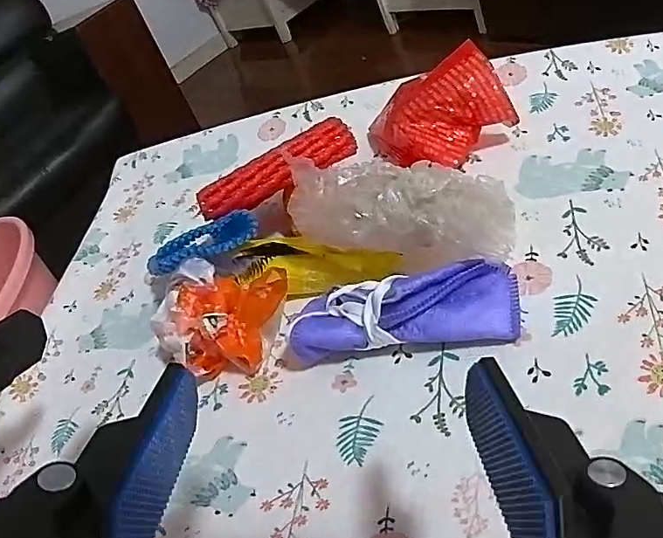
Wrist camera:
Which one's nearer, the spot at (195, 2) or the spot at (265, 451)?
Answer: The spot at (265, 451).
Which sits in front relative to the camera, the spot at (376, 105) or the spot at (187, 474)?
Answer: The spot at (187, 474).
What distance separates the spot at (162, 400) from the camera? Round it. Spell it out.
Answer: Four inches.
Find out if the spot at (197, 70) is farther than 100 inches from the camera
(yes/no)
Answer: No.
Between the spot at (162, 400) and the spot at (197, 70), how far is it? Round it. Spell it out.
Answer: Ninety-one inches.
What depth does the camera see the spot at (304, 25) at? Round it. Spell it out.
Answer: Eighty-two inches.
